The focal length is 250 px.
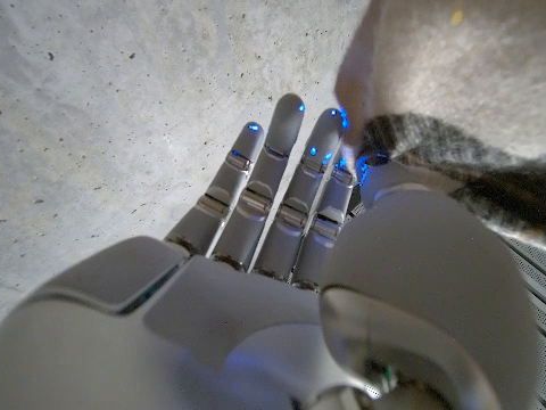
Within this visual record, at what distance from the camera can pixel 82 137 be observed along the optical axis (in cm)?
37.1

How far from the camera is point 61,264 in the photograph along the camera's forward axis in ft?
1.543

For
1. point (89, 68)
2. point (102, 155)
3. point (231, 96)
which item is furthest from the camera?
point (231, 96)

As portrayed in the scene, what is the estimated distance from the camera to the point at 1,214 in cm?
36.7

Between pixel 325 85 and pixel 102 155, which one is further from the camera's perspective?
pixel 325 85

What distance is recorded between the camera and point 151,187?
494 mm

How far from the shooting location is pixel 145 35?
344 millimetres

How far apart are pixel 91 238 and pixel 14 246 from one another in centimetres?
9.7

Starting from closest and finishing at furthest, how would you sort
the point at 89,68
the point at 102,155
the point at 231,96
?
the point at 89,68 → the point at 102,155 → the point at 231,96

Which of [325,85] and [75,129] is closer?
[75,129]

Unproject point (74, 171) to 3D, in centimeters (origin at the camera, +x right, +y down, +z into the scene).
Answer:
(-29.0, -4.5, 39.1)

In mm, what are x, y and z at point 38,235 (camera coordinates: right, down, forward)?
(-363, 44, 413)

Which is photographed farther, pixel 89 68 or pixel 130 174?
pixel 130 174

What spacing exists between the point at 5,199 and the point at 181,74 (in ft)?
0.929

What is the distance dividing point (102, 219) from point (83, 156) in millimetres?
123

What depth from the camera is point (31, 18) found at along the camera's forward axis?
278mm

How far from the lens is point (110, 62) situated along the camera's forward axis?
339mm

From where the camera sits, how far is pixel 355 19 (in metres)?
0.566

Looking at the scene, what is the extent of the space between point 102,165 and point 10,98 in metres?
0.123

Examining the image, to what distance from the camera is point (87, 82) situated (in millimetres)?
337

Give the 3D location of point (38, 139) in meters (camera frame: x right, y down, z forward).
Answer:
(-0.297, -0.076, 0.341)

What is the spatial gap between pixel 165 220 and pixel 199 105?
24.9 cm

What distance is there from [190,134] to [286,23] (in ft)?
0.822
